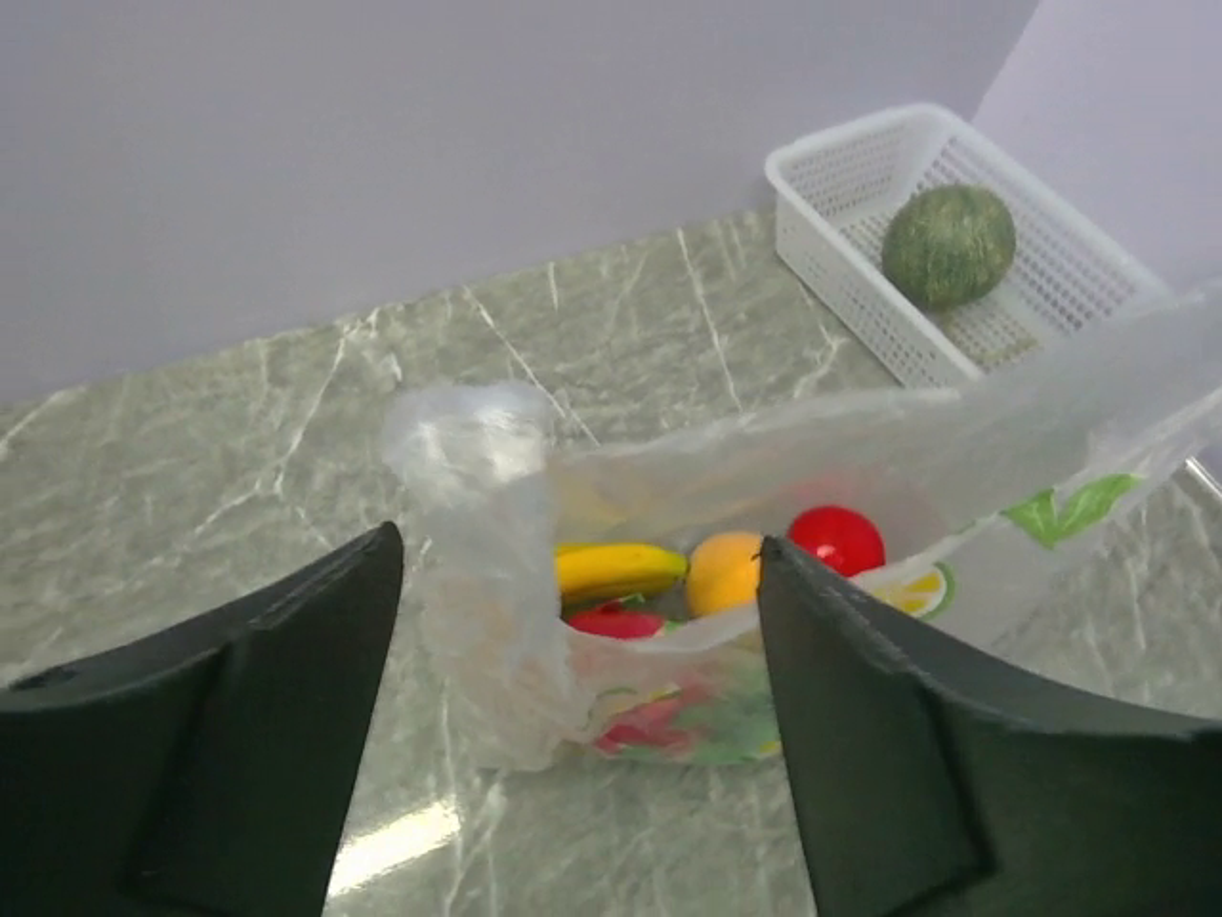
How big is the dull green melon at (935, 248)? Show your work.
Real span: about 11.6 cm
Endpoints: (883, 248), (1014, 248)
Span in pixels = 1014 - 883 = 131 px
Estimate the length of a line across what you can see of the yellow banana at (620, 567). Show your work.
Real span: about 3.6 cm
Endpoints: (620, 543), (622, 595)
Span in pixels = sqrt((622 - 620)^2 + (595 - 543)^2) = 52 px
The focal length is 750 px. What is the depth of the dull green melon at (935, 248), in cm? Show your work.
Depth = focal length * real span / span in pixels = 750 * 11.6 / 131 = 66.4 cm
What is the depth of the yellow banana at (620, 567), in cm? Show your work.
Depth = focal length * real span / span in pixels = 750 * 3.6 / 52 = 51.9 cm
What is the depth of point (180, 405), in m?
0.618
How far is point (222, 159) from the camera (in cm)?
52.4
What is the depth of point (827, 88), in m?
0.731
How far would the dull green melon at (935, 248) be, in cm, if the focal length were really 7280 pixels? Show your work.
Depth = focal length * real span / span in pixels = 7280 * 11.6 / 131 = 644.6 cm
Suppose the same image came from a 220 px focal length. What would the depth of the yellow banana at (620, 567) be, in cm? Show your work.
Depth = focal length * real span / span in pixels = 220 * 3.6 / 52 = 15.2 cm
